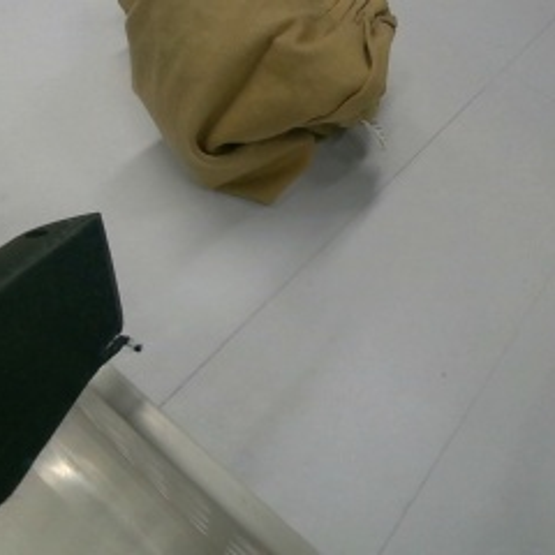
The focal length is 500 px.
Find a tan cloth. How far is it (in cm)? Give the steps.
Location: (257, 75)
Edge pixels: (144, 101), (378, 101)
Apparent span = 378 - 144 = 234 px
Actual span ≈ 9.4 cm
Depth = focal length * actual span / apparent span = 500 * 9.4 / 234 = 20.1 cm
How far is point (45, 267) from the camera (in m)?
0.07
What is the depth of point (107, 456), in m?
0.17
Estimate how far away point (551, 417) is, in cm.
20.8
